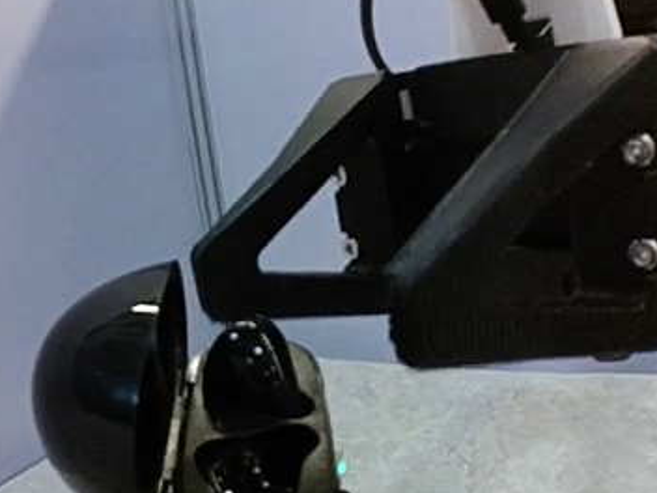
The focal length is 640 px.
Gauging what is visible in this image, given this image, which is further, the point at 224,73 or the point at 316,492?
the point at 224,73

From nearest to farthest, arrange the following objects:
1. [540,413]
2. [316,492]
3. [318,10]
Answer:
[316,492] → [540,413] → [318,10]

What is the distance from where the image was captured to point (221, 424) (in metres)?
0.085

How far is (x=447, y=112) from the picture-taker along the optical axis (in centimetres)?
15.8

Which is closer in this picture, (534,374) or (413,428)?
(413,428)

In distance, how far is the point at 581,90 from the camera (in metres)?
0.110

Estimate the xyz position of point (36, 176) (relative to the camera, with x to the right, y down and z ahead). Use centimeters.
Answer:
(-36.4, -8.4, 73.2)

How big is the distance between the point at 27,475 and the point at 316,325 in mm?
495

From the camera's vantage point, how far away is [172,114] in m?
0.967

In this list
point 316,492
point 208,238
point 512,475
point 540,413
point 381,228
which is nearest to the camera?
point 316,492

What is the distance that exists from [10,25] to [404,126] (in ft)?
2.288

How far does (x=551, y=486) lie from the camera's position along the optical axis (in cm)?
57.0

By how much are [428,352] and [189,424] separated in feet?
0.115

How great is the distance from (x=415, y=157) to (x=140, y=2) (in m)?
0.859

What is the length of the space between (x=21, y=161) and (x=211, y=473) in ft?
2.419

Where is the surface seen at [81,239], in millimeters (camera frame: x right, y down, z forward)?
(-328, -6, 802)

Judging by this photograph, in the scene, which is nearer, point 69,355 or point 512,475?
point 69,355

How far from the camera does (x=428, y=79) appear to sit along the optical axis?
0.159 metres

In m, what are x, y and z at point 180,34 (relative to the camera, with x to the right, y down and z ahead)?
(-0.236, -0.341, 0.965)

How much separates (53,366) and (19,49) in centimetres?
75.2

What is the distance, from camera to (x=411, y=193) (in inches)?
6.61

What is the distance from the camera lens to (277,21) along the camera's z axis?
90.8 cm

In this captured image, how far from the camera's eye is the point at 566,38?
153 mm
